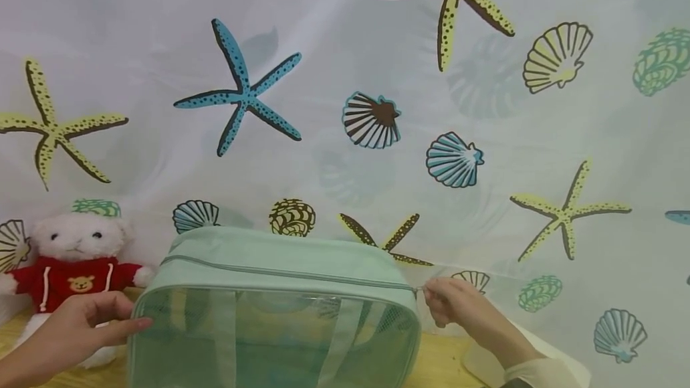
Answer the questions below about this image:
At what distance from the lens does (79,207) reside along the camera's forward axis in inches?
24.27

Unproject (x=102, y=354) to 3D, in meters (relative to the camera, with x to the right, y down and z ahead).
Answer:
(-0.347, 0.254, 0.507)

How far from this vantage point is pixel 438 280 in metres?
0.511

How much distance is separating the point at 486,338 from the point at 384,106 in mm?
379

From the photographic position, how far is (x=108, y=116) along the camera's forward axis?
1.743 feet

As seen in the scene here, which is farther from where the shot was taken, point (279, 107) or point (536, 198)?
point (536, 198)

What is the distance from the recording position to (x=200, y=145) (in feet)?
1.876

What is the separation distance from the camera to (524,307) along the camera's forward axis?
0.709 m

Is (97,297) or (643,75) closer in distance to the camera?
(97,297)

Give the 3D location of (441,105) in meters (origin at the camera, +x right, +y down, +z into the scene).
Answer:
(0.145, -0.148, 0.534)

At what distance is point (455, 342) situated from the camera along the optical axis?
2.482 ft

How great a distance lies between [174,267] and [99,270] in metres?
0.264

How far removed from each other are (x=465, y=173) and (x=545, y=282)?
1.030 feet

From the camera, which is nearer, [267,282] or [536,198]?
[267,282]

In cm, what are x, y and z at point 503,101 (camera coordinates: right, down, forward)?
(23.9, -15.5, 53.7)

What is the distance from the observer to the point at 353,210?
2.036 ft

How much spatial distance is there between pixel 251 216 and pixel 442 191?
33.6cm

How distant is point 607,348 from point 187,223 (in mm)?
770

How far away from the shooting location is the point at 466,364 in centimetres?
68.5

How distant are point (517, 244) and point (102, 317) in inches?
25.46

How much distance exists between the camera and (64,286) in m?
0.563
